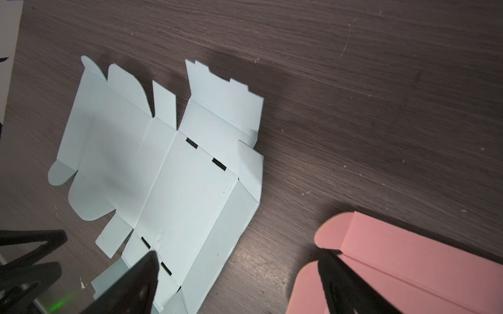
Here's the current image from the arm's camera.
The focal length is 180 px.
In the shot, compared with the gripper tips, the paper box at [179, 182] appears higher.
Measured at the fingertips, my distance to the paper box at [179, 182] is 6.0 in.
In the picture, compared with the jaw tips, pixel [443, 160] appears higher.
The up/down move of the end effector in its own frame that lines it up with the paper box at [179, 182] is 1.5 in down.
